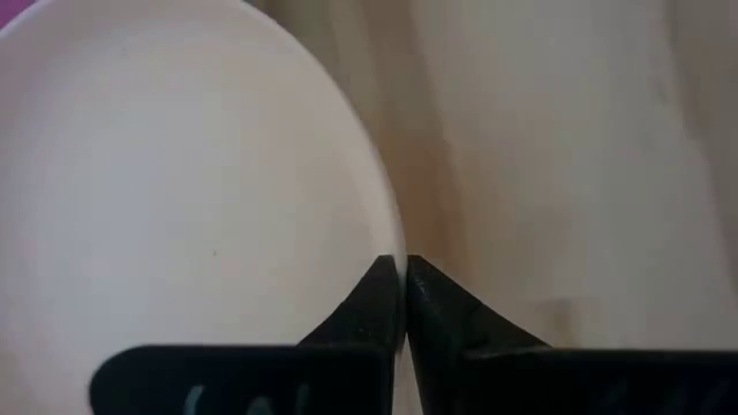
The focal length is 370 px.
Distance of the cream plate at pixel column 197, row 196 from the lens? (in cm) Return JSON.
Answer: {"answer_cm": 14.2}
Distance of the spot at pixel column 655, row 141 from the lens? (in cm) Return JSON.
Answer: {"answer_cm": 16.7}
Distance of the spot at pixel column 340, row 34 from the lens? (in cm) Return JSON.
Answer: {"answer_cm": 19.9}
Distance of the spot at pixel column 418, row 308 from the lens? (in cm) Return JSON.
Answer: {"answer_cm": 8.5}
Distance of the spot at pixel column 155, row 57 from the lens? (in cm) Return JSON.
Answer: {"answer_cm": 13.7}
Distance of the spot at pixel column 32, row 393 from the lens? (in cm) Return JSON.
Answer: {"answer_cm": 15.3}
